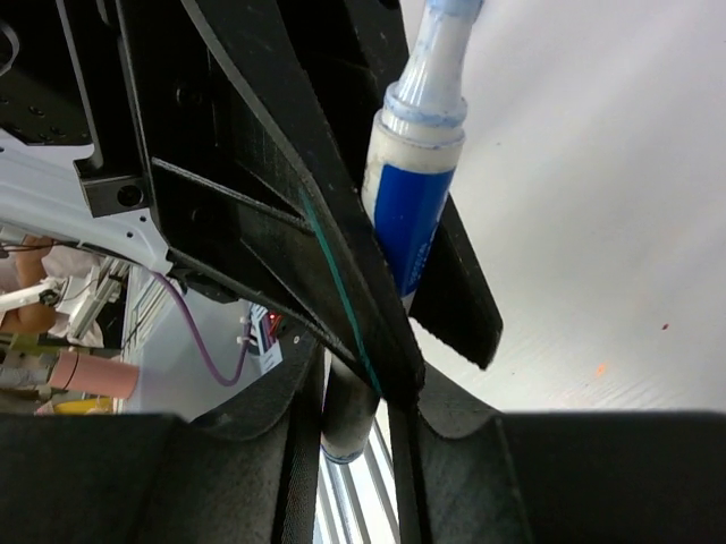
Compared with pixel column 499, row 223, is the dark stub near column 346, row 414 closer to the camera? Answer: yes
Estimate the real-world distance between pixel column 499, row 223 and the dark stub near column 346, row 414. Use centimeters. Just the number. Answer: 27.3
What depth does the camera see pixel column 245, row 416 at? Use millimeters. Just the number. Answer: 76
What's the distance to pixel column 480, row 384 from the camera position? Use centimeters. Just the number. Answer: 30.8
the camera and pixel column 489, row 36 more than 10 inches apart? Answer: yes
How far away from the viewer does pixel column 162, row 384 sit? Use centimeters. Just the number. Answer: 73.2
